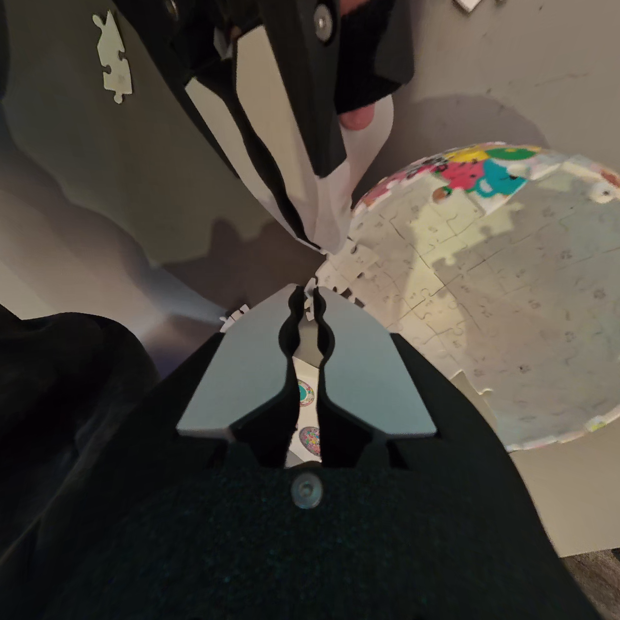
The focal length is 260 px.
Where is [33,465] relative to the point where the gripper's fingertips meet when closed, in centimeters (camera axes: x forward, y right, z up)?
(0.5, -15.7, -9.9)

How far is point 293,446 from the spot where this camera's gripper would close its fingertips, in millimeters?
265

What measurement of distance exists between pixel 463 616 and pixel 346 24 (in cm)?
12.7

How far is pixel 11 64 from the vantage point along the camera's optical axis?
20.5 cm

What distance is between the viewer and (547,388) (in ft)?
0.376

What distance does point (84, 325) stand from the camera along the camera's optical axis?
206 mm

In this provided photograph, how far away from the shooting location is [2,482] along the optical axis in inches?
5.39

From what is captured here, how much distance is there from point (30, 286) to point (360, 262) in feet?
1.397

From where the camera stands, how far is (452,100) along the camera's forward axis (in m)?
0.145

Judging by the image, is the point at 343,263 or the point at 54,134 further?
the point at 54,134

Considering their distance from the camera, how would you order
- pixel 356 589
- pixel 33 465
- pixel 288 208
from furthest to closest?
pixel 33 465 > pixel 288 208 > pixel 356 589

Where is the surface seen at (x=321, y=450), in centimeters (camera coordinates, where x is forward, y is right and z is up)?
(31.0, 1.4, -16.8)

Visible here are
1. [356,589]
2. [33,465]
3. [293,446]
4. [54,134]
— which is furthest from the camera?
[293,446]

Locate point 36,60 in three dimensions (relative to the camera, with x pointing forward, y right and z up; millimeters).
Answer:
(198, -209, 190)

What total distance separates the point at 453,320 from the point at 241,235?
0.175 meters

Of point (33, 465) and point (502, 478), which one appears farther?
point (33, 465)

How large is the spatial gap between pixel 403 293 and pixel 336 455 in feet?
0.633

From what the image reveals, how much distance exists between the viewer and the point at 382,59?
7.7 centimetres

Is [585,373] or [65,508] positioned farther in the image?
[65,508]

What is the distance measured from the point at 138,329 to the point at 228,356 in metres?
0.292

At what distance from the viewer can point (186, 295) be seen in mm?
267

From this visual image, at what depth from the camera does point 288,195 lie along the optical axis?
11.2cm

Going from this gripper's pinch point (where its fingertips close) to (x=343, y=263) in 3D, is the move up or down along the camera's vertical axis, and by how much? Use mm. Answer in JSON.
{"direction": "up", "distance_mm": 18}

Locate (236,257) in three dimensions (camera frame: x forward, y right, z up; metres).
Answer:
(0.230, -0.065, 0.046)

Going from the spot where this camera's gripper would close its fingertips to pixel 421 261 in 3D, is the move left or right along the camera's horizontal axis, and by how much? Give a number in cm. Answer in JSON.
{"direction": "right", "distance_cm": 7.1}

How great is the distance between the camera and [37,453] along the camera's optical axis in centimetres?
15.2

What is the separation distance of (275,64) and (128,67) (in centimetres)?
19.3
